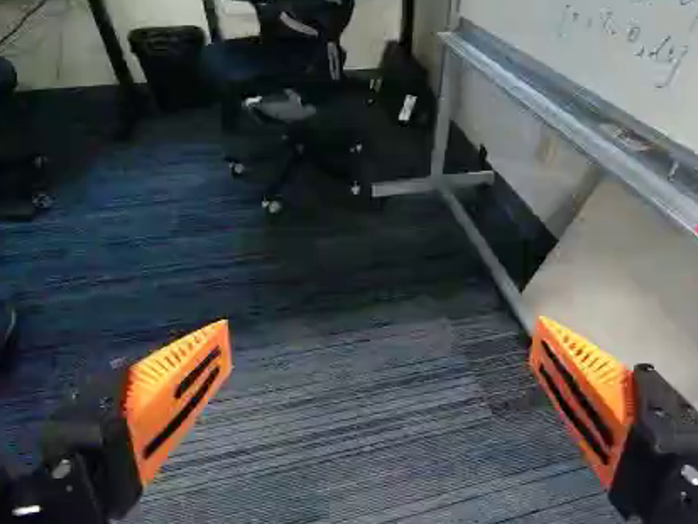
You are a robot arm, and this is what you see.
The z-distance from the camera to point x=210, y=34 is 2.3 meters.
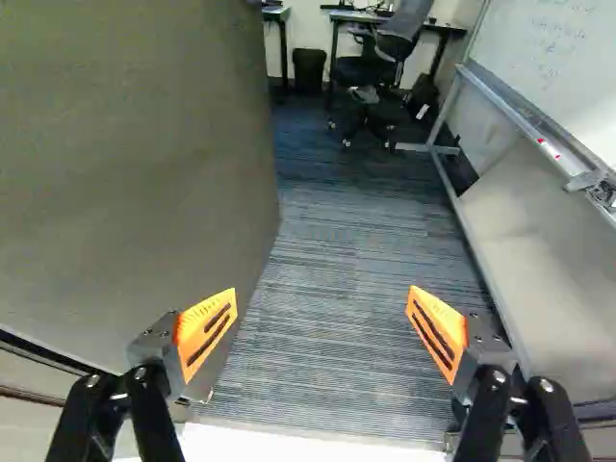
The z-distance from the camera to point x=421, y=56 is 2.6 meters.
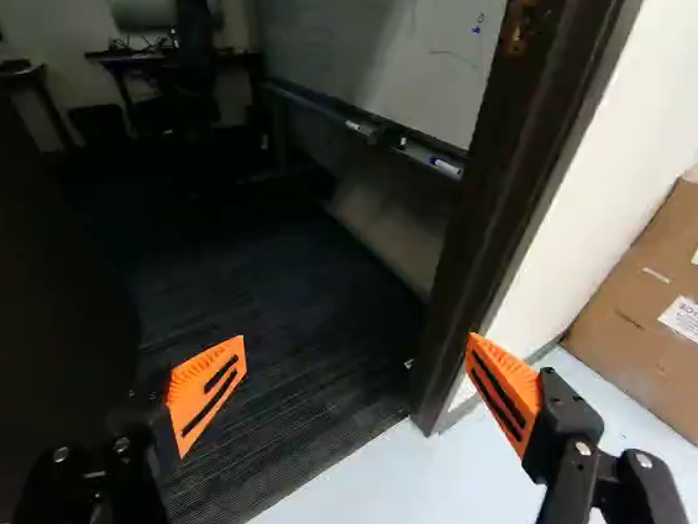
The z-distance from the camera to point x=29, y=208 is 0.7 meters.
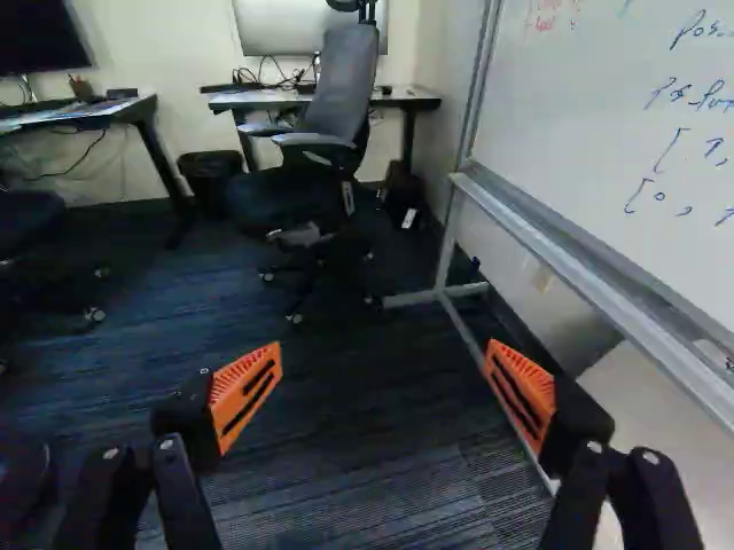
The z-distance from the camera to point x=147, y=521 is 0.7 meters.
